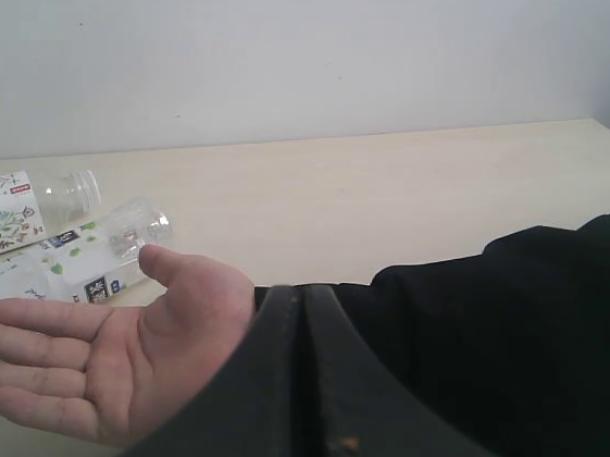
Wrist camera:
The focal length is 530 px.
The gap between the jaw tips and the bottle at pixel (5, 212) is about 0.419 m.
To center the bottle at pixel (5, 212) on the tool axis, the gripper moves 0.243 m to the left and 0.117 m down.
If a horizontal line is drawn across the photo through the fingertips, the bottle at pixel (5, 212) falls above it.
